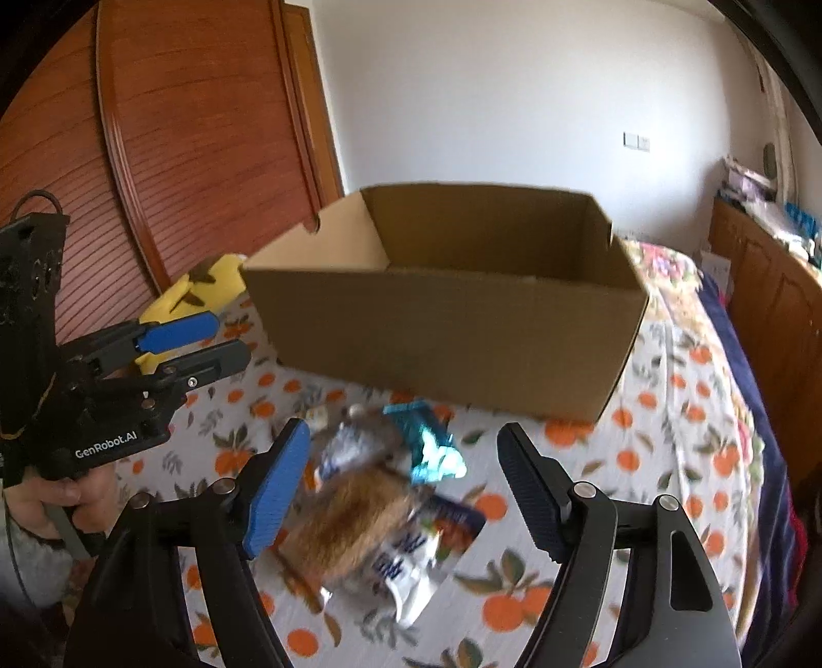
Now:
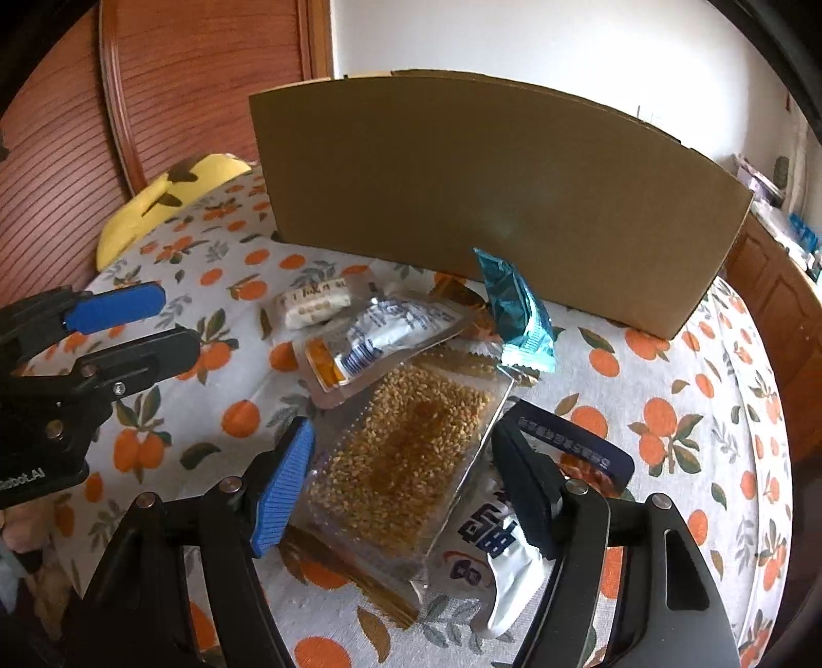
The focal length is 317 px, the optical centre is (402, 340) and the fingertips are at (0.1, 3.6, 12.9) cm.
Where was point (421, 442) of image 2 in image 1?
[351, 521]
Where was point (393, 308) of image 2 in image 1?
[351, 434]
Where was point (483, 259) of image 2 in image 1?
[393, 412]
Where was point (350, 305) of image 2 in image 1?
[326, 430]
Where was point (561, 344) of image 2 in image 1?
[479, 445]
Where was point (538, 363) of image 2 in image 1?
[434, 478]
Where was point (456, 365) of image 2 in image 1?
[381, 480]
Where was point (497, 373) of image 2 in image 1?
[405, 487]
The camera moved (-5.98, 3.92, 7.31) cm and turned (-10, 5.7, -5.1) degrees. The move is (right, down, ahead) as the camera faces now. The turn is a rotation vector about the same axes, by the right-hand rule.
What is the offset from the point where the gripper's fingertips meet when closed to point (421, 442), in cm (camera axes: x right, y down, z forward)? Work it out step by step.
Match in image 1: (351, 521)
Lens distortion: too large to triangulate
Depth ≈ 10.1 cm
Right of the camera ≈ 0.6 cm
Down from the camera ≈ 3.4 cm
Offset = (right, down, depth) - fingertips = (0.6, 3.4, 10.1) - (0.1, 3.6, 12.9) = (0.5, -0.2, -2.8) cm
Between the fingers? maybe
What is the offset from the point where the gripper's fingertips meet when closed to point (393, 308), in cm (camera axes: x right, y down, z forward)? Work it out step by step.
Match in image 1: (351, 434)
Lens distortion: small
With the camera's turn undone = (351, 434) rotated by (10, -5.7, 5.1) degrees = (315, 371)
Shift in x = 315 - 393 = -78 px
Pixels from centre = 315 - 402 = -87 px
Depth = (focal length × move right - pixels from centre × move ahead) / shift = (317 × (-5.98) - (-87) × 7.31) / (-78) = (-1895.66 - (-635.97)) / (-78) = -1259.69 / (-78) = 16.1 cm
Right of the camera = (x - centre x) × depth / focal length = (393 - 402) × 16.1 / 317 = -0.5 cm
Down from the camera = (y - centre y) × depth / focal length = (308 - 340) × 16.1 / 317 = -1.6 cm
Offset = (right, down, depth) - fingertips = (-0.5, -1.6, 16.1) - (0.1, 3.6, 12.9) = (-0.6, -5.2, 3.2) cm
Between the fingers? no
